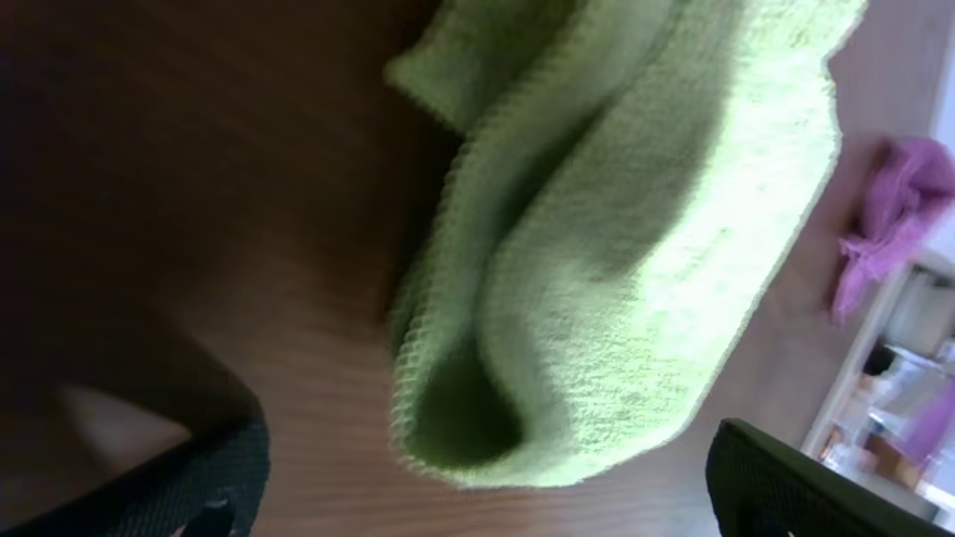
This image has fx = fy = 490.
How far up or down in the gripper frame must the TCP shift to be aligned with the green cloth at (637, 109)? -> 5.9 centimeters up.
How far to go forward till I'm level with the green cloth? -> 2.3 centimeters.
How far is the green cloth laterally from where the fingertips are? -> 3.0 centimeters to the right.
